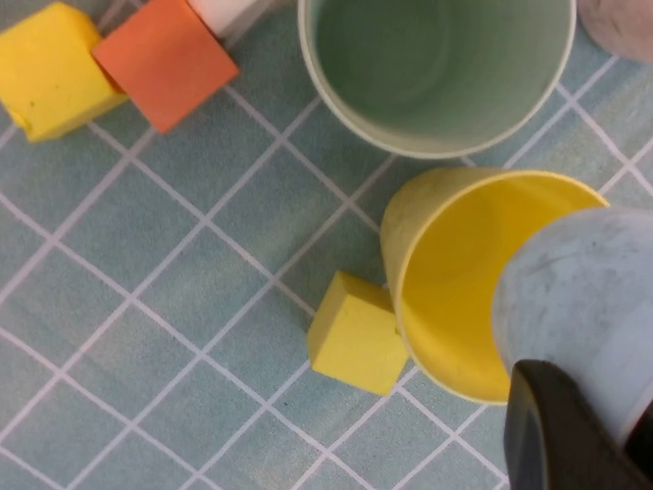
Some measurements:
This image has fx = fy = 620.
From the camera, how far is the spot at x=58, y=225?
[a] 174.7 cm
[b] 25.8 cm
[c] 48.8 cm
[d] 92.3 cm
b
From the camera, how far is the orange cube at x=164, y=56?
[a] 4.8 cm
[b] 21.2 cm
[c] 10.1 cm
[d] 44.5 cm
b
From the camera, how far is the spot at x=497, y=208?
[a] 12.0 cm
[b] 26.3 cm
b
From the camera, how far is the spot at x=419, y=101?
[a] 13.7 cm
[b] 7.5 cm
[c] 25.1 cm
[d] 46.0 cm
c
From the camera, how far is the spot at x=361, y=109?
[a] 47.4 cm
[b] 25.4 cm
b
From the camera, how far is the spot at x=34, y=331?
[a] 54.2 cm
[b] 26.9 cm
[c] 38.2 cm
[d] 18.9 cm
b
